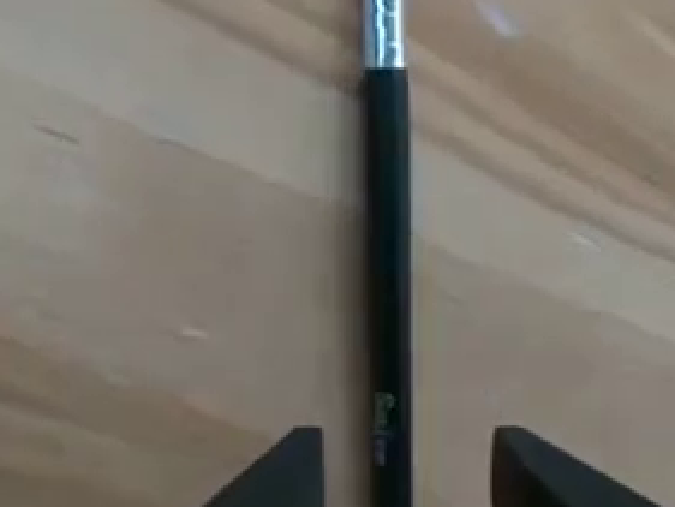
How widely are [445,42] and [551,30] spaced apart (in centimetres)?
1.7

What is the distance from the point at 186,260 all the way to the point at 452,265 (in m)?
0.040

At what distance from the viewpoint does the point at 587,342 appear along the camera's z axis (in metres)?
0.125

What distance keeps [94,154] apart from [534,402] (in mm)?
77

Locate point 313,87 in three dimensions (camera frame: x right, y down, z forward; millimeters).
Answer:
(-3, -24, 116)

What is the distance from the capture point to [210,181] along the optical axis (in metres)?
0.114

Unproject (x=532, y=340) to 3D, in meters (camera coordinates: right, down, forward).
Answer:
(0.031, 0.014, 0.124)

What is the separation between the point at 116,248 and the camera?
113 millimetres

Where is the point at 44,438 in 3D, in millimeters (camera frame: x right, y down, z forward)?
(-43, 27, 113)

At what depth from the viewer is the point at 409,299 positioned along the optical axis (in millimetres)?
119

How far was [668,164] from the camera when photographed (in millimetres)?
125

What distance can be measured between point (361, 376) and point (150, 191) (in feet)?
0.137

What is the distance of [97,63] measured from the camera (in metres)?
0.111

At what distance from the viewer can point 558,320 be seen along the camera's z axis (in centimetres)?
12.4

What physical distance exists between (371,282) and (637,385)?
49 mm

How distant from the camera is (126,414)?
11.5cm

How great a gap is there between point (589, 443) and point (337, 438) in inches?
1.67

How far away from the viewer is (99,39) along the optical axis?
111mm
